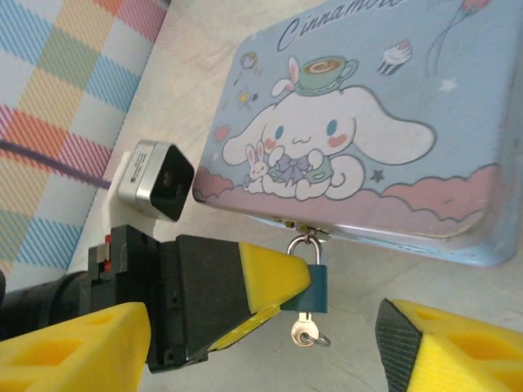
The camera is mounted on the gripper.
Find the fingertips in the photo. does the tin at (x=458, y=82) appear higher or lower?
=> higher
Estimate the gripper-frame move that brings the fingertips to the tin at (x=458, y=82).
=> right: 7.1 centimeters, up: 5.9 centimeters, forward: 5.5 centimeters
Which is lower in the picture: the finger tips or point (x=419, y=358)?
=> point (x=419, y=358)
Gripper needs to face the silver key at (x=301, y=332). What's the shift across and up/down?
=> right: 2.0 centimeters, down: 5.8 centimeters
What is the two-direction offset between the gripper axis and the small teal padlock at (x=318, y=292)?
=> right: 2.9 centimeters, down: 4.3 centimeters
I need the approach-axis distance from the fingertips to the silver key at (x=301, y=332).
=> 4.5 centimeters
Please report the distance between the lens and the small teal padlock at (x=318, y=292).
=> 16.3 centimeters
